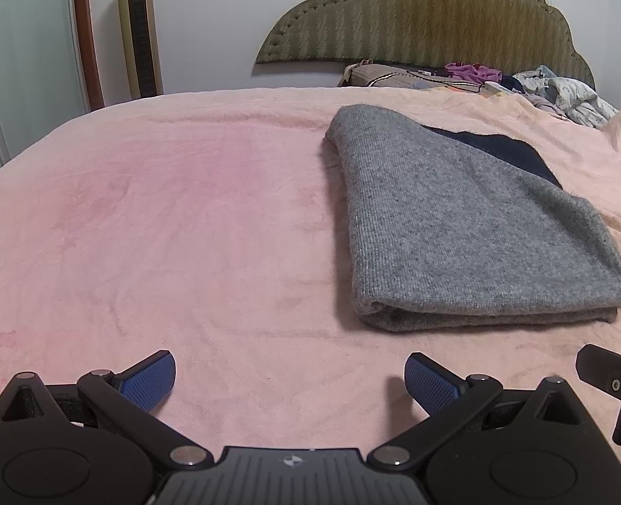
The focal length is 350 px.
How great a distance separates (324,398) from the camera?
0.144 metres

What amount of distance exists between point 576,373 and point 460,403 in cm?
13.9

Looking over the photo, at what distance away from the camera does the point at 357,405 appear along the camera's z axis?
14.1cm

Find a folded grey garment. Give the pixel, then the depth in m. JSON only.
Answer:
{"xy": [459, 231], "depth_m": 0.211}

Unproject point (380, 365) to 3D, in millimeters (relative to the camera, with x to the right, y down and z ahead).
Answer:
(34, 54, 158)

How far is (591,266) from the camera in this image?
0.624 ft

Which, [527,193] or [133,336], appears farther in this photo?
[527,193]

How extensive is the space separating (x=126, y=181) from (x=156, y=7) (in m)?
1.282

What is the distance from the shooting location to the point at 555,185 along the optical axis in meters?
0.241

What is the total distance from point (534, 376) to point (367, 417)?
9.8 cm

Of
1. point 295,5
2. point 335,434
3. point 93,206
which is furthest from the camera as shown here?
point 295,5

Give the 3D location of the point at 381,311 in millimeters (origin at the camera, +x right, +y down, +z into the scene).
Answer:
(36, 30, 173)

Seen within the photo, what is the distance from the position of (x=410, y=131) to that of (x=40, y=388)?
1.038 ft

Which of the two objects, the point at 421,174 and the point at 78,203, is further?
the point at 78,203

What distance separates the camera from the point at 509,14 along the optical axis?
1.229 metres

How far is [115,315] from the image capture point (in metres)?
0.176

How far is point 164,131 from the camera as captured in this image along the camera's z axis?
0.444 m

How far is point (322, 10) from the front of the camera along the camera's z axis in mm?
1193
